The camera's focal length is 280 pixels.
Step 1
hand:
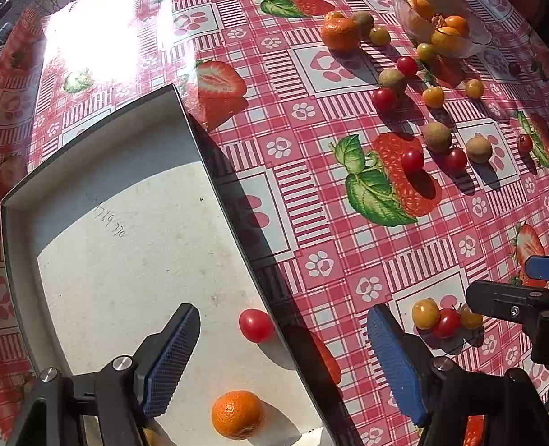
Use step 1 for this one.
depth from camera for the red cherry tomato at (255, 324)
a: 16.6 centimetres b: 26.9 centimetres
a
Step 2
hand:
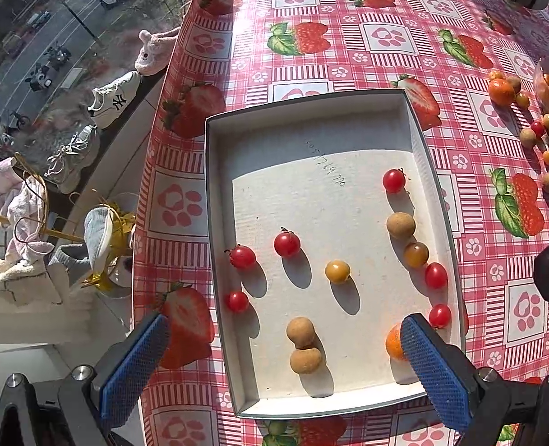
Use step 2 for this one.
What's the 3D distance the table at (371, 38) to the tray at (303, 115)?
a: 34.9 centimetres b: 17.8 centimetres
b
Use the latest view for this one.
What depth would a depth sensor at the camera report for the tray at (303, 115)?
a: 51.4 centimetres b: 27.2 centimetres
b
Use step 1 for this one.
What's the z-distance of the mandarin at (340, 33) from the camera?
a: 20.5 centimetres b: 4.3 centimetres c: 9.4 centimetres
a
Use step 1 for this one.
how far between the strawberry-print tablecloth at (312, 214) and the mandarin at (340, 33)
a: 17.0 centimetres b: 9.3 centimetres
a
